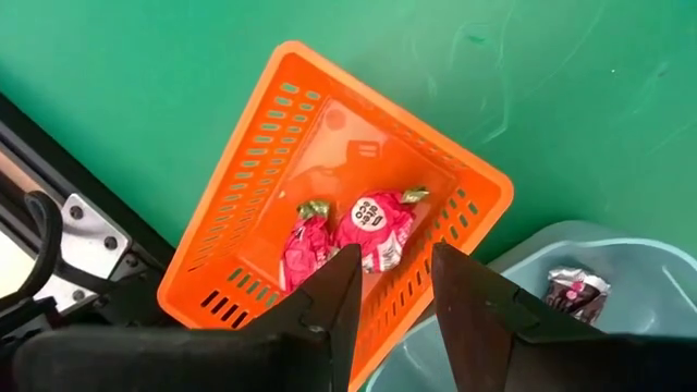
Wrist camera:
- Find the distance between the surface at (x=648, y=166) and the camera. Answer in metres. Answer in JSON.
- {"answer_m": 0.179}
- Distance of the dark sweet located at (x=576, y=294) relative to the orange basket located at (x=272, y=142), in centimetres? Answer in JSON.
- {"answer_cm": 17.5}
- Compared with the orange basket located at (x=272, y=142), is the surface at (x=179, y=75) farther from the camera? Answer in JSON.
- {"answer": true}
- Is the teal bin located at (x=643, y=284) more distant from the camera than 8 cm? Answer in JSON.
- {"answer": true}
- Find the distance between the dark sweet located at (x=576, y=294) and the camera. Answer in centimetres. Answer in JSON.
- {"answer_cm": 18.1}
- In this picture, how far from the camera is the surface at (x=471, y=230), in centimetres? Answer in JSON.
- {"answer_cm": 14.8}
